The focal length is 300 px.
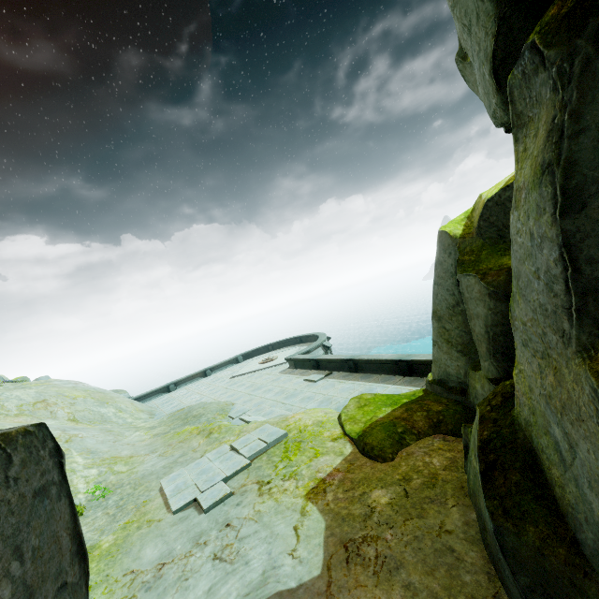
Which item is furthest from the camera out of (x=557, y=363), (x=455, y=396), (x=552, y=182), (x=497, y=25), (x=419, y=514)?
(x=455, y=396)

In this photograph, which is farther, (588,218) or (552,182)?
(552,182)

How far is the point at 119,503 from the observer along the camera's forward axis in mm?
9609

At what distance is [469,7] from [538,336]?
5488 millimetres

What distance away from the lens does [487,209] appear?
786 cm

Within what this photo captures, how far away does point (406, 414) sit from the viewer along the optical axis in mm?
8984

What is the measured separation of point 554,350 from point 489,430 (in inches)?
78.5

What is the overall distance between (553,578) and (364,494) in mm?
3859

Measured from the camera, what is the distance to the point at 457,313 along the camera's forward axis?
9.02 meters

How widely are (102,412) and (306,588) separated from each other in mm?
20275

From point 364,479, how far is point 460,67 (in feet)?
33.2

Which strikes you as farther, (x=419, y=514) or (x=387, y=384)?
(x=387, y=384)

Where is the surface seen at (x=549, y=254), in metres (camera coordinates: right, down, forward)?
(2.72, -0.49, 3.25)

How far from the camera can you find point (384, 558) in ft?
16.5

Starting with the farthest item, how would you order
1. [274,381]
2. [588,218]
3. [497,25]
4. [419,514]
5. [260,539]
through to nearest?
[274,381]
[260,539]
[419,514]
[497,25]
[588,218]

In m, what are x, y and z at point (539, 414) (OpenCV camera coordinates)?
(3.17, 1.51, 3.95)

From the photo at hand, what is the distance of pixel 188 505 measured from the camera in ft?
27.3

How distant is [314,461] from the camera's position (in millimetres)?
8508

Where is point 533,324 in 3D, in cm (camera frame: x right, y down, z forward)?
(307, 33, 394)

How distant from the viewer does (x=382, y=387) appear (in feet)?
45.3

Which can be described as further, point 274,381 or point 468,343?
point 274,381

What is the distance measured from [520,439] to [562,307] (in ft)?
7.33

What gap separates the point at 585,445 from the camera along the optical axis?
9.86ft
